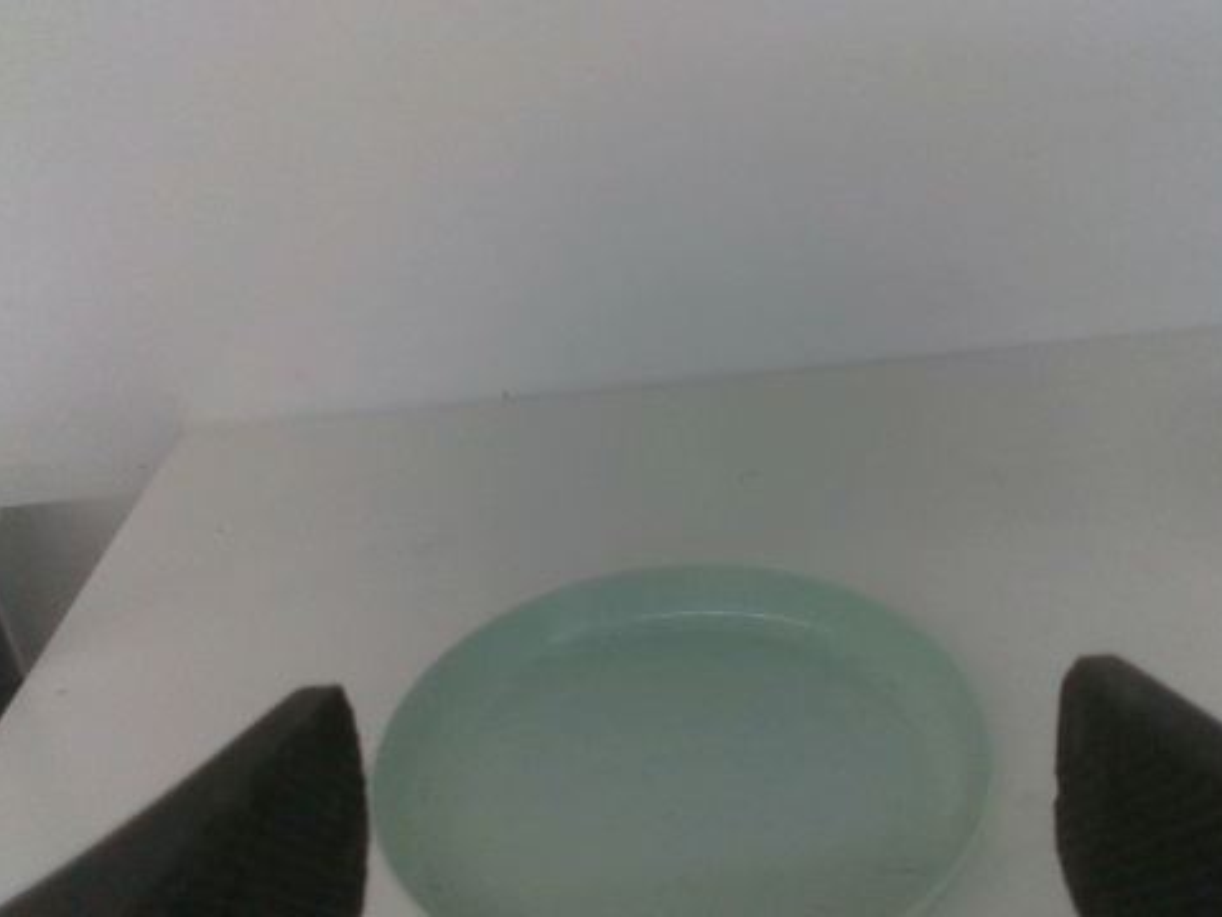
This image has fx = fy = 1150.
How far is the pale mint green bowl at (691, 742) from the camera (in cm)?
35.6
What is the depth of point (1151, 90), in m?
0.610
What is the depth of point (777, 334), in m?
0.655
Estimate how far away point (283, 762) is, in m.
0.098
